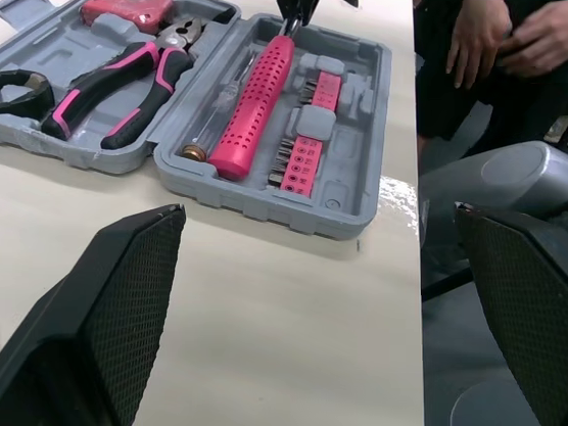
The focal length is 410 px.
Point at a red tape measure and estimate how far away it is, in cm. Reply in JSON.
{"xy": [128, 4], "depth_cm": 31.6}
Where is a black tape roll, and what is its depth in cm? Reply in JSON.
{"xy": [3, 91], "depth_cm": 24.5}
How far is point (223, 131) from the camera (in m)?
0.244
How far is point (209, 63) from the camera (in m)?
0.281
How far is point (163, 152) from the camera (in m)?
0.214
